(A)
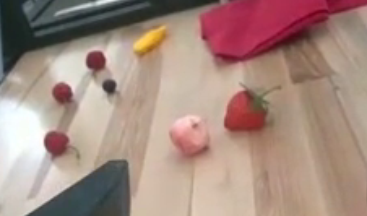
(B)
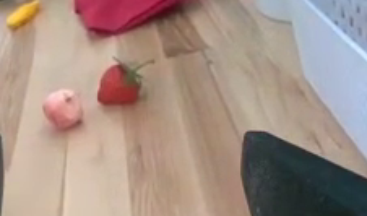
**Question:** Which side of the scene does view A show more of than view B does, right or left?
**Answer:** left

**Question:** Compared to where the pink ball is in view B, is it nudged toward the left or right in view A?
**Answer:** right

